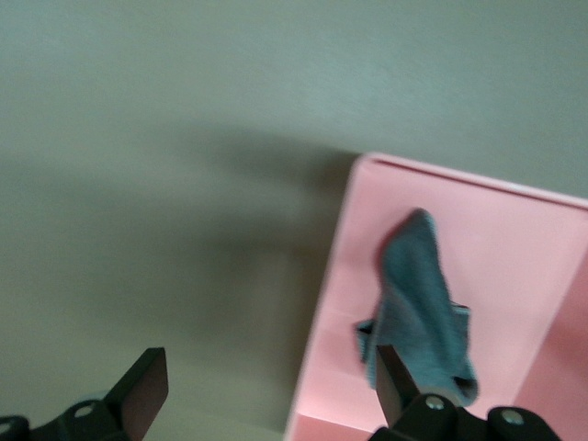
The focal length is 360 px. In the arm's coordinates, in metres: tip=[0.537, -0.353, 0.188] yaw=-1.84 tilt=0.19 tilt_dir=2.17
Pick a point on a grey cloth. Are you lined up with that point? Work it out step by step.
Grey cloth: at (417, 321)
Where the gripper would land: (307, 231)
Error right in the image ≈ 0.105 m
Error up in the image ≈ -0.077 m
Image right, in the arm's axes = (cos(yaw), sin(yaw)) = (cos(-1.84), sin(-1.84)) = (-0.266, -0.964)
Image up, in the arm's axes = (-sin(yaw), cos(yaw)) = (0.964, -0.266)
Move = error right × image right + error up × image up = 0.105 × (-0.266, -0.964) + (-0.077) × (0.964, -0.266) = (-0.102, -0.081) m
Target = tip + move = (0.537, -0.353) + (-0.102, -0.081) = (0.435, -0.434) m
Length of the move = √((-0.102)² + (-0.081)²) = 0.130 m
Lined up (within 0.02 m)? 0.130 ≥ 0.02, so no
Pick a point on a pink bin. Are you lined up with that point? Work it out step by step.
Pink bin: at (513, 241)
Where the gripper would land: (307, 231)
Error right in the image ≈ 0.194 m
Error up in the image ≈ -0.007 m
Image right, in the arm's axes = (cos(yaw), sin(yaw)) = (cos(-1.84), sin(-1.84)) = (-0.266, -0.964)
Image up, in the arm's axes = (-sin(yaw), cos(yaw)) = (0.964, -0.266)
Move = error right × image right + error up × image up = 0.194 × (-0.266, -0.964) + (-0.007) × (0.964, -0.266) = (-0.058, -0.185) m
Target = tip + move = (0.537, -0.353) + (-0.058, -0.185) = (0.479, -0.538) m
Length of the move = √((-0.058)² + (-0.185)²) = 0.194 m
Lined up (within 0.02 m)? 0.194 ≥ 0.02, so no
